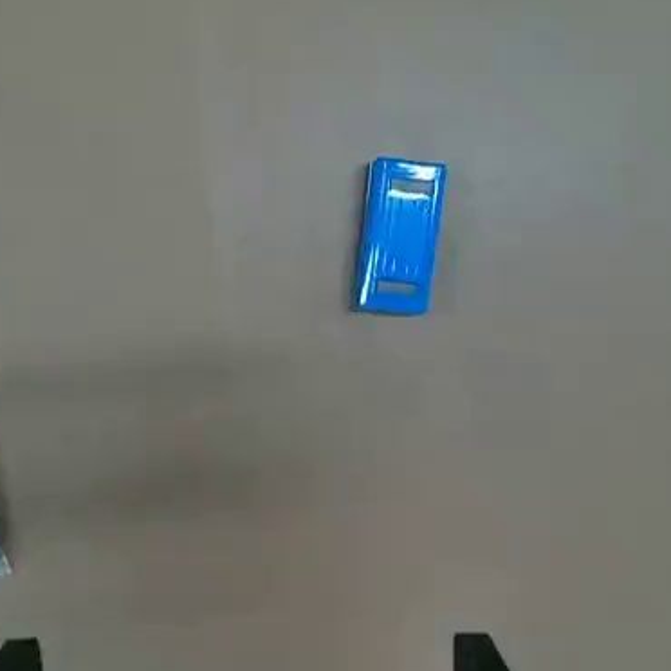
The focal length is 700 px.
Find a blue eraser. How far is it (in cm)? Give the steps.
Position in the image: (404, 188)
Endpoints: (389, 312), (409, 162)
Size in the image = sqrt((409 - 389)^2 + (312 - 162)^2) = 151 px
True size ≈ 10.7 cm
Depth = focal length * true size / size in the image = 700 * 10.7 / 151 = 49.6 cm
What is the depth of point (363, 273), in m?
0.51
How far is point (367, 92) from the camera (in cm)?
51.1
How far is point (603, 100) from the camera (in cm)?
51.1
